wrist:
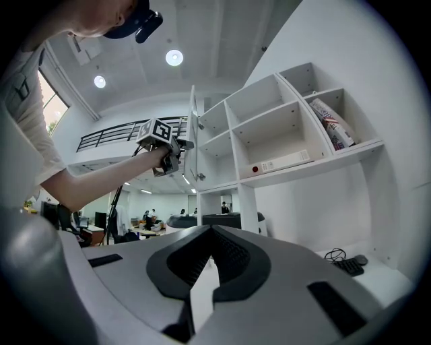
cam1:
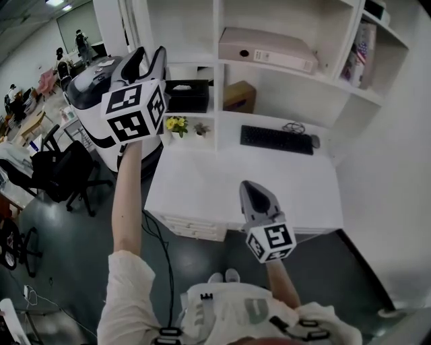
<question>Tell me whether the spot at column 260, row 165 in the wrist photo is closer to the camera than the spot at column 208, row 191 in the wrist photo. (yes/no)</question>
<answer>yes</answer>
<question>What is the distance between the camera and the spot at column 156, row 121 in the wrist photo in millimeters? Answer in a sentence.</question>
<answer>From where the picture was taken, the spot at column 156, row 121 in the wrist photo is about 247 mm away.</answer>
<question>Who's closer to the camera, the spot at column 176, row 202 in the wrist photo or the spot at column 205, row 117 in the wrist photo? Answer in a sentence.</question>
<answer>Of the spot at column 176, row 202 in the wrist photo and the spot at column 205, row 117 in the wrist photo, the lower depth value goes to the spot at column 205, row 117 in the wrist photo.</answer>
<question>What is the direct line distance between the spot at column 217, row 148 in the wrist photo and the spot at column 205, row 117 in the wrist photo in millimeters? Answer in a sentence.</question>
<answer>The segment joining the spot at column 217, row 148 in the wrist photo and the spot at column 205, row 117 in the wrist photo has a length of 334 mm.</answer>
